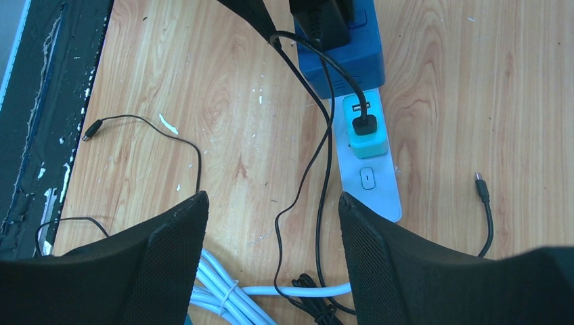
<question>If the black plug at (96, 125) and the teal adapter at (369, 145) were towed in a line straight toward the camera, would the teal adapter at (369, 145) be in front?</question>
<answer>yes</answer>
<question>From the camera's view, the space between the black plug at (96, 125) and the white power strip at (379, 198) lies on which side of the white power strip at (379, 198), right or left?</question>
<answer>left</answer>
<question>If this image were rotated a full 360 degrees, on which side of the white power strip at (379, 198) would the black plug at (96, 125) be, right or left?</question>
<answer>left</answer>
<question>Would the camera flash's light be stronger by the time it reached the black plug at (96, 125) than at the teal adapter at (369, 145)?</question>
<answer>no</answer>
